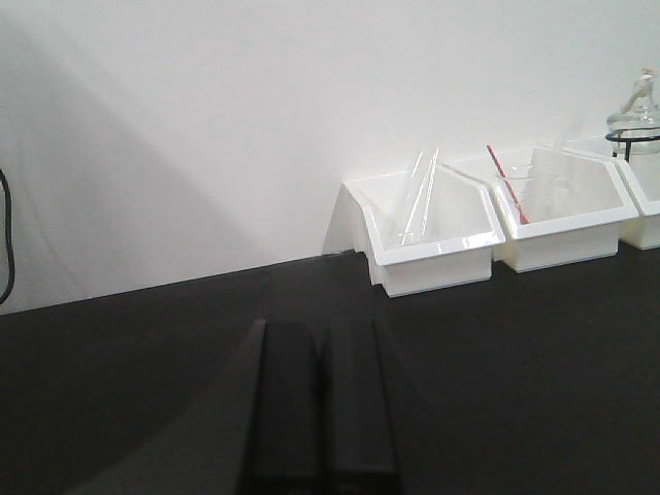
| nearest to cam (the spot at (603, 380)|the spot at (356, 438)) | The spot at (356, 438). |
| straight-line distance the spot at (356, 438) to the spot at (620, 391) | 407 mm. |
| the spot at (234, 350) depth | 562 mm. |
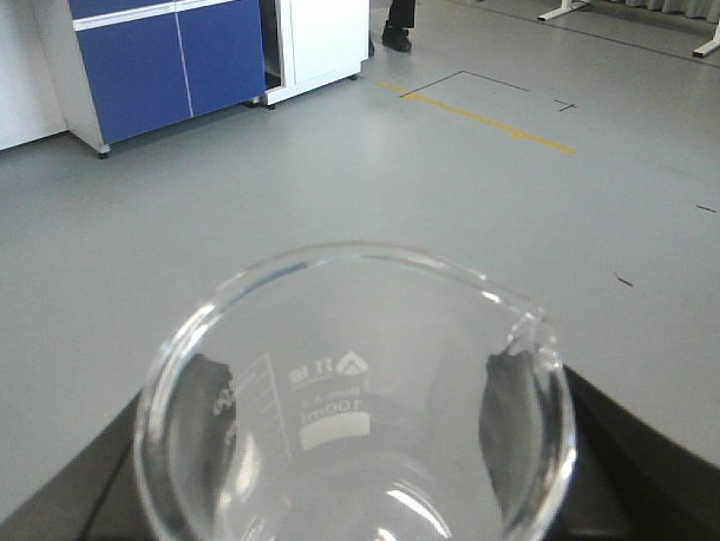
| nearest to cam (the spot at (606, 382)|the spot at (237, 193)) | The spot at (606, 382). |
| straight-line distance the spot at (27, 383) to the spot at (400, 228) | 1169 mm. |
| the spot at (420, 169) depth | 2325 mm. |
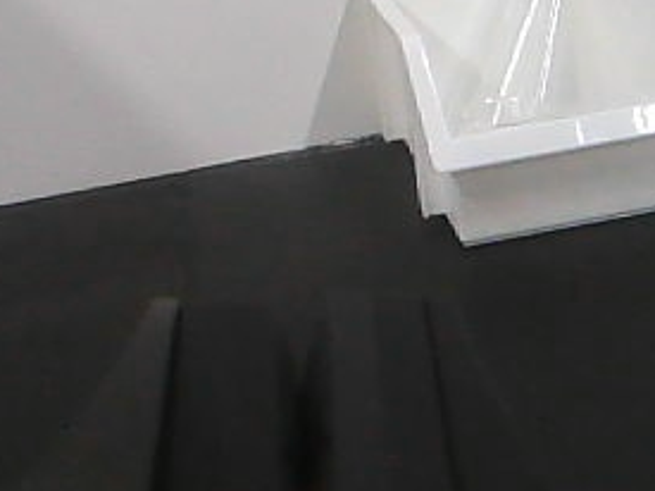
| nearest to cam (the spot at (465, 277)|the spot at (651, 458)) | The spot at (651, 458). |
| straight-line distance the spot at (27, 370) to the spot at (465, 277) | 219 mm. |
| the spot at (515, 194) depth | 607 mm. |
